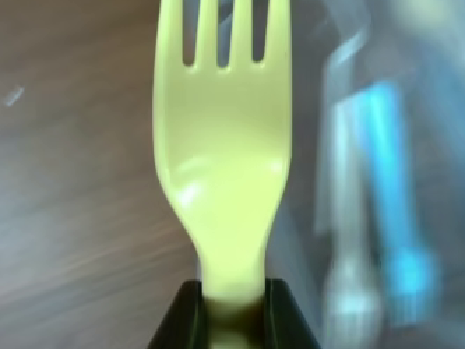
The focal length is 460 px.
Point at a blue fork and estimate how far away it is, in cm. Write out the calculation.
Pixel: (409, 264)
Edge pixels: (379, 82), (418, 322)
Apparent span = sqrt((418 - 379)^2 + (322 - 82)^2) = 243 px
Actual span ≈ 16.0 cm
Depth = focal length * actual span / apparent span = 460 * 16.0 / 243 = 30.3 cm
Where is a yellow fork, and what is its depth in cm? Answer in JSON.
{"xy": [245, 161], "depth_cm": 9.5}
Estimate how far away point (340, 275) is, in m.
0.29
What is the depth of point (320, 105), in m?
0.30
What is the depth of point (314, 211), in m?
0.30
